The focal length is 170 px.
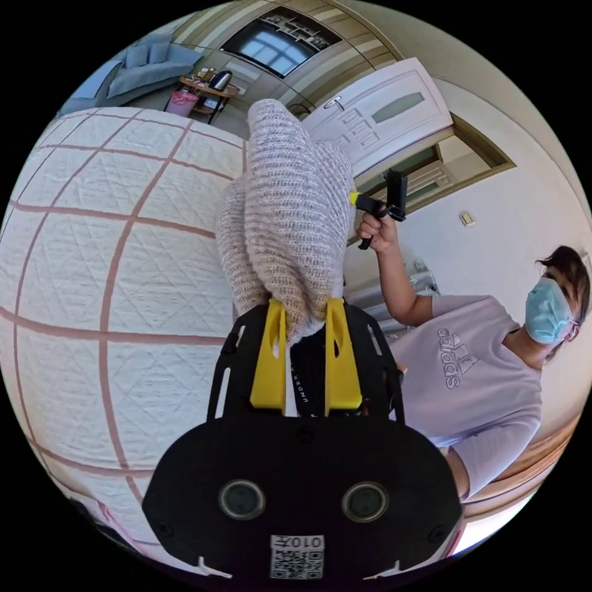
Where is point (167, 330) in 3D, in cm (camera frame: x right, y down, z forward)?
(-18.5, 4.1, 20.3)

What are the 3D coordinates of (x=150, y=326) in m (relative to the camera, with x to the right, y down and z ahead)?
(-0.205, 0.034, 0.187)

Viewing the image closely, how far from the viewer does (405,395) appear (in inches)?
12.48

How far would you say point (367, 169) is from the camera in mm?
1709

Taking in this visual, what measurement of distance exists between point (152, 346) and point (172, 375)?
0.049m

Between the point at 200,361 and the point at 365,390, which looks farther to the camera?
the point at 200,361

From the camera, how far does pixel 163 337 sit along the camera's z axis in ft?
0.644

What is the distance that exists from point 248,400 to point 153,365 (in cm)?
21.2

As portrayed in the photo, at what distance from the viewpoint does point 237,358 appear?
78 mm

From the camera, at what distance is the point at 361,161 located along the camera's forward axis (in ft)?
5.242

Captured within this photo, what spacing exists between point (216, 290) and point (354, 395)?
0.273 m

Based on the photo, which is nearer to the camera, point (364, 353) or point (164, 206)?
point (364, 353)

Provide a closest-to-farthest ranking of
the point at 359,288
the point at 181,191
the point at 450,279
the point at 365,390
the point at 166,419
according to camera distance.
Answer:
the point at 365,390 → the point at 166,419 → the point at 181,191 → the point at 450,279 → the point at 359,288

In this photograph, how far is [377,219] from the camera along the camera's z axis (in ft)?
1.128

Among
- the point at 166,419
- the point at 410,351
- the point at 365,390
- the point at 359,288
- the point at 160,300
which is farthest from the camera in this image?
the point at 359,288

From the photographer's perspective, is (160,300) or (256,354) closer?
(256,354)

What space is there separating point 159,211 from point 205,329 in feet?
0.766

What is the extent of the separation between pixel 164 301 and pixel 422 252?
1563 millimetres

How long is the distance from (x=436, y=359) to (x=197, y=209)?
613 mm

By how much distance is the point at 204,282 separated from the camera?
0.865 feet

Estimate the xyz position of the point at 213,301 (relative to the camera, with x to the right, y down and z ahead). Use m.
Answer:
(-0.139, -0.002, 0.267)

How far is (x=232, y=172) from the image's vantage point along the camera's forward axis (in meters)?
0.368

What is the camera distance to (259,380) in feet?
0.229
